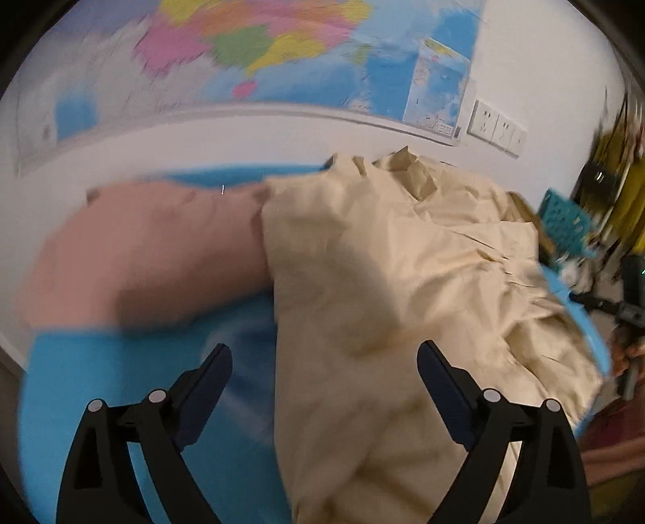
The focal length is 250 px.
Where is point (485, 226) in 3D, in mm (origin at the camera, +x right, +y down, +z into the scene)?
(250, -76, 319)

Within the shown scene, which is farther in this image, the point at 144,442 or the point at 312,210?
the point at 312,210

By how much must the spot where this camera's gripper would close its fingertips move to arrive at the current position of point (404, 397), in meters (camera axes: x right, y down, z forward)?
(0.047, 0.034, -0.006)

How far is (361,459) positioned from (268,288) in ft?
0.546

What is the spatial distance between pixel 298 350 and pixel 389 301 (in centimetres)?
7.1

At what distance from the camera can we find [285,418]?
134 millimetres

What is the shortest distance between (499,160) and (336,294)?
61.3cm

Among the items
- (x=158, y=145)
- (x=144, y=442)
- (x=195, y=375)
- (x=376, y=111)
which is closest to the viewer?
(x=144, y=442)

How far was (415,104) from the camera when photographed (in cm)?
34.6

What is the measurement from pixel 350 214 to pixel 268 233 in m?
0.076

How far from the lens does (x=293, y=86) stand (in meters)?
0.288

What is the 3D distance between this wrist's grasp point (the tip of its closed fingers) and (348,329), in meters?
0.035

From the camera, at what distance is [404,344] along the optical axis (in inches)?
6.05

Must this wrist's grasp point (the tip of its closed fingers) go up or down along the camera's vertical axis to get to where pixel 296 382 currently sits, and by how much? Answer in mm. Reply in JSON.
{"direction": "down", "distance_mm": 32}

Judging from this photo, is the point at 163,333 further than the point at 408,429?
Yes

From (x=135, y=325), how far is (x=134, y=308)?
0.54 inches

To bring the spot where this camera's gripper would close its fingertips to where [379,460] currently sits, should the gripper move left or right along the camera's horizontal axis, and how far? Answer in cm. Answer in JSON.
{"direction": "right", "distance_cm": 3.0}

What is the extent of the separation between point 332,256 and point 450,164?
0.439 meters

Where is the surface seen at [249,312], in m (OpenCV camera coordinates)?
(-0.066, 0.032, 0.212)

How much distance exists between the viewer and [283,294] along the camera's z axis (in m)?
0.199

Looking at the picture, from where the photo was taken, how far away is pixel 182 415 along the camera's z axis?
0.061 meters

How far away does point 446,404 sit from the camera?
7.5cm

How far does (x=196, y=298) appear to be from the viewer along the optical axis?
18.8cm

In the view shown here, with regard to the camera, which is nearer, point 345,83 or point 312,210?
point 312,210

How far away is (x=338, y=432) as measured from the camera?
117 mm

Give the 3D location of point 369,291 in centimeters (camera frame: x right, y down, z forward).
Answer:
(3.3, 1.1, 17.3)

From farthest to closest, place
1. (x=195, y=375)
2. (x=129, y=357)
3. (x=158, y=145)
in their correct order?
(x=158, y=145), (x=129, y=357), (x=195, y=375)
